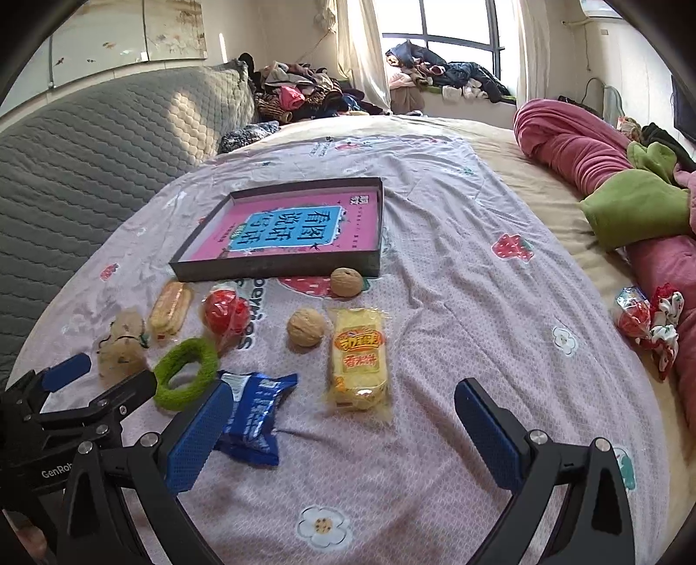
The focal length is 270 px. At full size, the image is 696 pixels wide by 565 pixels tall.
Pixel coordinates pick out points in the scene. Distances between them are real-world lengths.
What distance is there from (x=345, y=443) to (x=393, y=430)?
0.114 feet

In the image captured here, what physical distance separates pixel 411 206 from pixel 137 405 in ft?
1.384

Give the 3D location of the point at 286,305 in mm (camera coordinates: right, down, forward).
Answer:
(-62, 2, 276)

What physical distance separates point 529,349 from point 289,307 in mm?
236

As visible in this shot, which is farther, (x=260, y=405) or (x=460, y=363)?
(x=460, y=363)

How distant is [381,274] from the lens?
302mm

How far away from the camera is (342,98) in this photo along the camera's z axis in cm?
149.5

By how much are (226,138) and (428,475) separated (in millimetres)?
1484

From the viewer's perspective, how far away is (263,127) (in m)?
1.192

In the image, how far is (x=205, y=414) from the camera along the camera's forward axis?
0.082m

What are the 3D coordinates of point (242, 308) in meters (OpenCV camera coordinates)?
(-0.096, 0.005, 0.237)

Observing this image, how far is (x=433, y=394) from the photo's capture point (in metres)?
0.180

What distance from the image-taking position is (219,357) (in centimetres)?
23.3

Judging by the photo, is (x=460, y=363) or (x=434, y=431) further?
(x=460, y=363)

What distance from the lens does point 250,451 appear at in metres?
0.156

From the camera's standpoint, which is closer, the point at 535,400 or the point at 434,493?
the point at 434,493

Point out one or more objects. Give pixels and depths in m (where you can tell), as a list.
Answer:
- green fuzzy ring [186,374]
- window [458,52]
- beige scrunchie [122,343]: 0.187 m
- orange snack bar [171,307]: 0.260 m
- blue snack packet [255,417]: 0.163 m
- yellow cracker pack [358,357]: 0.190 m

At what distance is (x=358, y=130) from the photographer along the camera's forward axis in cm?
97.5
